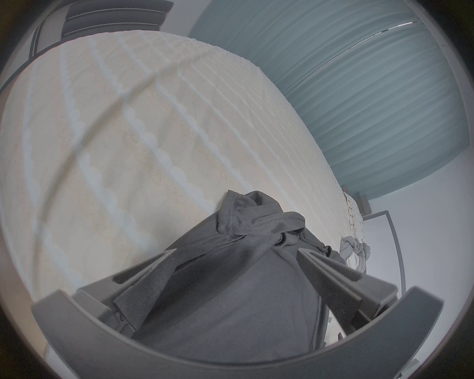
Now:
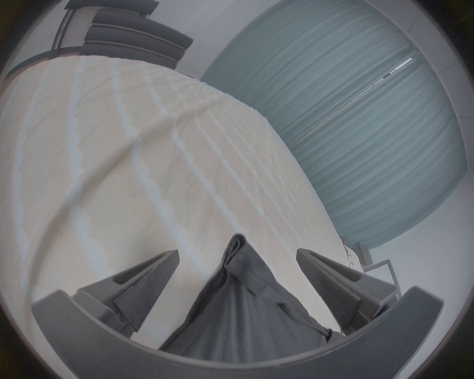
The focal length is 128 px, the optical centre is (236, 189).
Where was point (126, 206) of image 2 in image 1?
[156, 106]
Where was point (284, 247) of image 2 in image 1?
[273, 155]
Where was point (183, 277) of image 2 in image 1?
[194, 144]
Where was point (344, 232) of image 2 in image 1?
[343, 180]
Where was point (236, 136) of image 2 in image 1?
[227, 77]
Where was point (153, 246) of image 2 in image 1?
[174, 125]
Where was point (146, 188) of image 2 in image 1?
[167, 99]
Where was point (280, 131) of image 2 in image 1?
[276, 80]
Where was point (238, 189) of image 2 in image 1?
[230, 108]
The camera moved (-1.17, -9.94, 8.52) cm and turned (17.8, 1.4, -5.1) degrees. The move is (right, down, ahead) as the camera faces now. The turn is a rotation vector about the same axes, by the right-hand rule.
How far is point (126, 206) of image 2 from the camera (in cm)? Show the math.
Match in image 1: (156, 106)
Lens distortion: too large to triangulate
Estimated depth: about 9.7 cm
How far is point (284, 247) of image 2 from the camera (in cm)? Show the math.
Match in image 1: (273, 155)
Lens distortion: too large to triangulate
Estimated depth: about 24.3 cm
